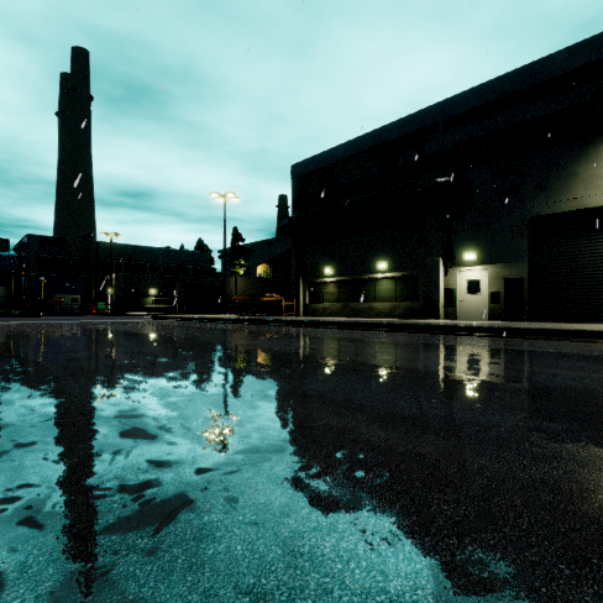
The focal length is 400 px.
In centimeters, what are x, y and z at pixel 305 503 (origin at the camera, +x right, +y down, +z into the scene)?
(2, 85, 164)

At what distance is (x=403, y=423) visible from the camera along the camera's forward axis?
9.08ft

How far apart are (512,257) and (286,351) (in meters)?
13.8

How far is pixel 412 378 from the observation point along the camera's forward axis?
4535 mm

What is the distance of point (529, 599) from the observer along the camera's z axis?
1.06 metres

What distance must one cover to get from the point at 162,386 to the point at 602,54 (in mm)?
19206

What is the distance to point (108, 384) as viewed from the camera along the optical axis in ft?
14.2

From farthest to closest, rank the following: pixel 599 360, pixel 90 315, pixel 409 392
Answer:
pixel 90 315 → pixel 599 360 → pixel 409 392

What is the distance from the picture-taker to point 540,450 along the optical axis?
7.20 ft

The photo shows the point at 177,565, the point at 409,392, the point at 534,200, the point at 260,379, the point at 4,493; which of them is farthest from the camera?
the point at 534,200

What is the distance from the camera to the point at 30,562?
130 cm

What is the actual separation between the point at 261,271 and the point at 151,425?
60539 millimetres

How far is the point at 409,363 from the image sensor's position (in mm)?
5767

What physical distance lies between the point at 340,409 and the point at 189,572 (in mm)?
2057

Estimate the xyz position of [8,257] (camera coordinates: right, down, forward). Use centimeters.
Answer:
(-3936, -573, 5548)

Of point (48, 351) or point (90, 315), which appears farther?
point (90, 315)

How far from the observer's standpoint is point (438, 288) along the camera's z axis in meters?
19.6

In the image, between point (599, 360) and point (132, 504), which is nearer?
point (132, 504)

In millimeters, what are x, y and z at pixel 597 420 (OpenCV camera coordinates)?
(2161, 876, 2758)

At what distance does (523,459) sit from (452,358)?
4420 mm

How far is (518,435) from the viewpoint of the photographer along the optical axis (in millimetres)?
2460

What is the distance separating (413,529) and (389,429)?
1220 mm

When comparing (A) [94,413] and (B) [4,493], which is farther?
(A) [94,413]
